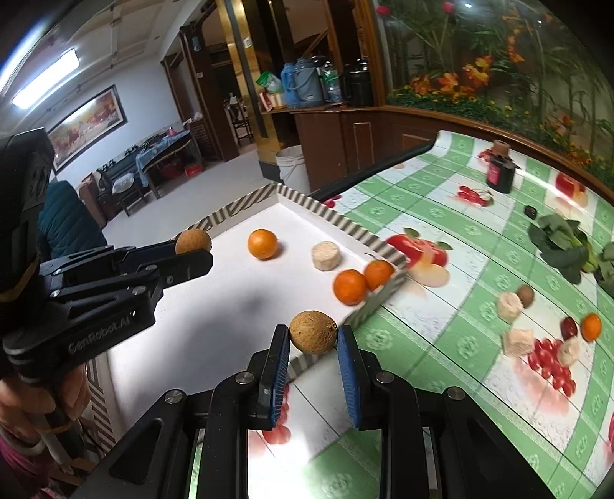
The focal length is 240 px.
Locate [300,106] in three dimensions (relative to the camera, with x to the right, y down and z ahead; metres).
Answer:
(-0.060, -1.132, 1.317)

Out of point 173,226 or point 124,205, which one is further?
point 124,205

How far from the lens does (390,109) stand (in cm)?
102.8

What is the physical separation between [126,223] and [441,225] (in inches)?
149.83

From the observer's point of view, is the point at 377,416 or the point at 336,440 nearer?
the point at 377,416

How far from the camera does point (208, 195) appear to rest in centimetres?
244.2

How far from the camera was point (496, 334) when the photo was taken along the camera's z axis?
16.4cm

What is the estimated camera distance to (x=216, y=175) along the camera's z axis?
290.7 centimetres

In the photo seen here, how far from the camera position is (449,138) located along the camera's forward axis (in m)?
0.431

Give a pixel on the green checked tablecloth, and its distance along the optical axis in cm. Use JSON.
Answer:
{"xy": [441, 330], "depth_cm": 18.5}

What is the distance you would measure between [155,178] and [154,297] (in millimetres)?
4093

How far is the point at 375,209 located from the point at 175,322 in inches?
11.85

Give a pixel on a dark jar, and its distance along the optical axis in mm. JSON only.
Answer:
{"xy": [500, 173], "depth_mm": 291}

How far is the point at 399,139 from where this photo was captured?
3.760 ft

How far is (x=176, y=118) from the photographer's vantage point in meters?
3.477

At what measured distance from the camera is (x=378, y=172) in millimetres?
399

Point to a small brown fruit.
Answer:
(526,296)

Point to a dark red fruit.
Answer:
[569, 327]

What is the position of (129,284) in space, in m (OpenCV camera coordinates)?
(-0.092, 0.006, 0.096)

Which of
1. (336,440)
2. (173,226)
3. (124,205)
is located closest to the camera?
(336,440)
